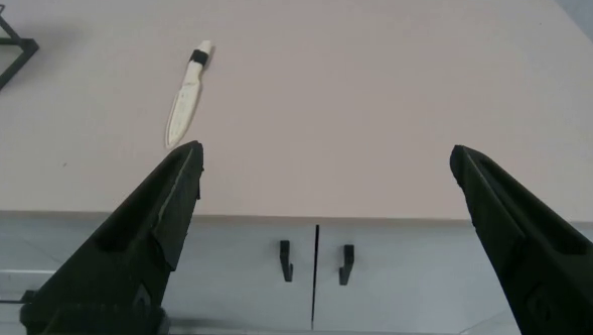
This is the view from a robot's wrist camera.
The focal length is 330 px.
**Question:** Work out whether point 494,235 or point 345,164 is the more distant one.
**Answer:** Point 345,164

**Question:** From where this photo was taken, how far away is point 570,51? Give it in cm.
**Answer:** 46.3 centimeters

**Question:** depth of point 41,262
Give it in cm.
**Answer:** 51.0 centimeters

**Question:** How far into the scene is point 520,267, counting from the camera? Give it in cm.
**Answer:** 8.6 centimeters

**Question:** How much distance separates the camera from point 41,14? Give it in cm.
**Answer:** 55.8 centimeters

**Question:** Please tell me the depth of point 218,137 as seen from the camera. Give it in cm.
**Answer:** 38.9 centimeters

